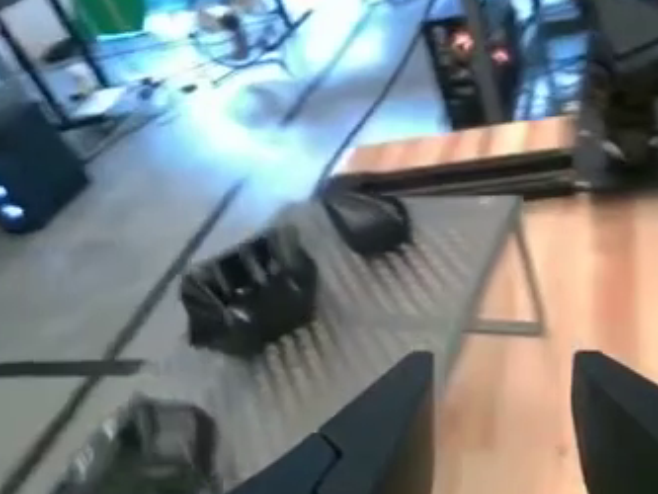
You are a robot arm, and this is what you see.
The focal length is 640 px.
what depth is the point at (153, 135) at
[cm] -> The depth is 400.0 centimeters.
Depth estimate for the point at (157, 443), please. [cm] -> 35.5 centimeters, roughly.
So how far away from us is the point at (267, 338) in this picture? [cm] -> 42.2 centimeters, roughly.
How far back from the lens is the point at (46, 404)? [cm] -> 219.1 centimeters or so.
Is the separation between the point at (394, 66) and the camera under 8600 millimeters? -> Yes
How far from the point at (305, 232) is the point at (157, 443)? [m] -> Looks like 0.220 meters.
